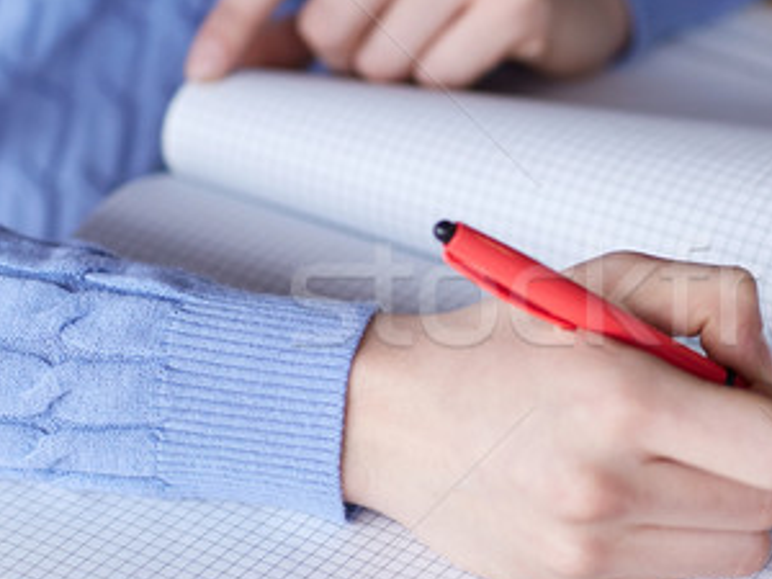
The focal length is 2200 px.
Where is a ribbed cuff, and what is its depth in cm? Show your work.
Location: (258, 400)
Edge pixels: (238, 500), (276, 299)
Span in pixels = sqrt((276 - 238)^2 + (500 - 299)^2) = 205 px
Physical span ≈ 5.7 cm
Distance from the camera = focal length * physical span / span in pixels = 2200 * 5.7 / 205 = 61.2 cm
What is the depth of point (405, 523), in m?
0.609
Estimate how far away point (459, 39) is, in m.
0.806
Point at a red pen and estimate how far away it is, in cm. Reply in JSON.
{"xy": [590, 315], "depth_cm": 58.3}
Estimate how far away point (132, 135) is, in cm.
81.3
